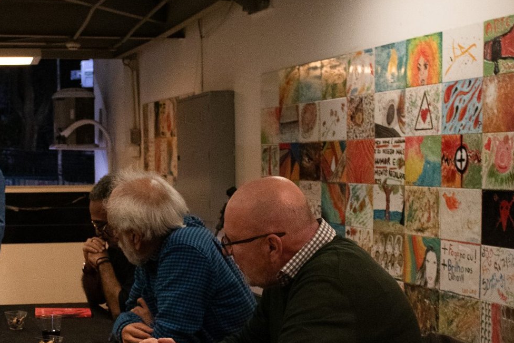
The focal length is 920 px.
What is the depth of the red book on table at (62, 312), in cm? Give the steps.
Edges: (34, 312), (91, 312)
True size ≈ 24.9 cm
Apparent size = 91 - 34 = 57 px
Depth = focal length · true size / apparent size = 920 · 24.9 / 57 = 401.9 cm
